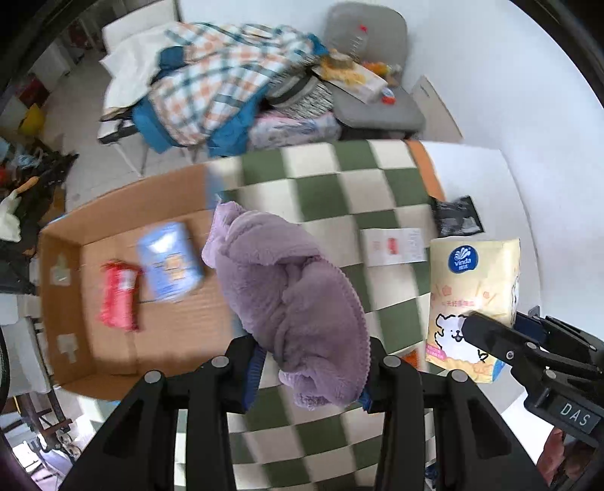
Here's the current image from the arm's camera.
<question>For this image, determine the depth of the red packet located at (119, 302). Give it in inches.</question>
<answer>9.8 in</answer>
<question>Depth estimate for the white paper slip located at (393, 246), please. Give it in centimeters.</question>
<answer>33.3 cm</answer>
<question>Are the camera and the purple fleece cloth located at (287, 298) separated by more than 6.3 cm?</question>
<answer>Yep</answer>
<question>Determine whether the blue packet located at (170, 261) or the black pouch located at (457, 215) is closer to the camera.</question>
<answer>The blue packet</answer>
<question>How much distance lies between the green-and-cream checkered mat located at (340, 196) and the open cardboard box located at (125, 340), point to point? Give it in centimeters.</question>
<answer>41.0 cm</answer>
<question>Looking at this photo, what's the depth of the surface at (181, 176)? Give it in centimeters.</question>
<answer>22.1 cm</answer>
